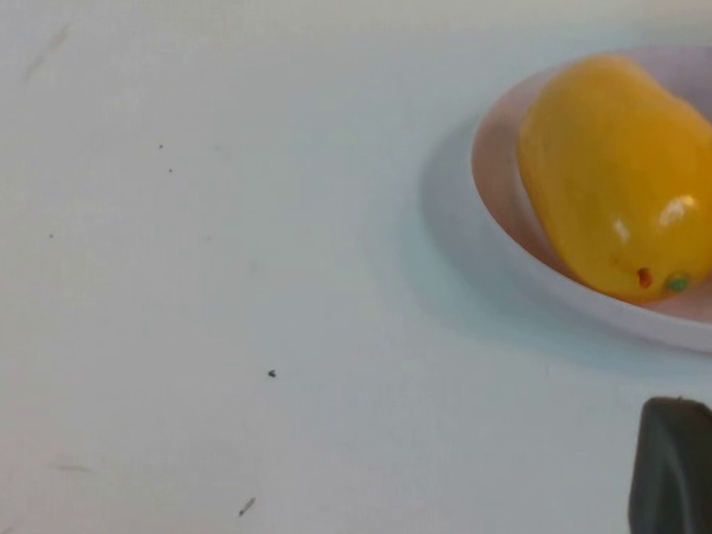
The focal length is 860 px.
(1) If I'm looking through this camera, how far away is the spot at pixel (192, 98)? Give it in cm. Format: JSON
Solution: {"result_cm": 42.5}
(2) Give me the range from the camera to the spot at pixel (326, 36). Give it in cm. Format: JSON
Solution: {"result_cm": 46.8}
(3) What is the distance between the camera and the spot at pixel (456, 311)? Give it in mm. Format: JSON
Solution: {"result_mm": 303}
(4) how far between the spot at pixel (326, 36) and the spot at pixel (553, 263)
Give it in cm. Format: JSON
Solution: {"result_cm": 21.6}
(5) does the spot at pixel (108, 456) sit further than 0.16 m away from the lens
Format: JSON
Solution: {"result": true}
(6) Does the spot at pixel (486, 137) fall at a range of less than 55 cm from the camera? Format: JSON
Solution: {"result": true}
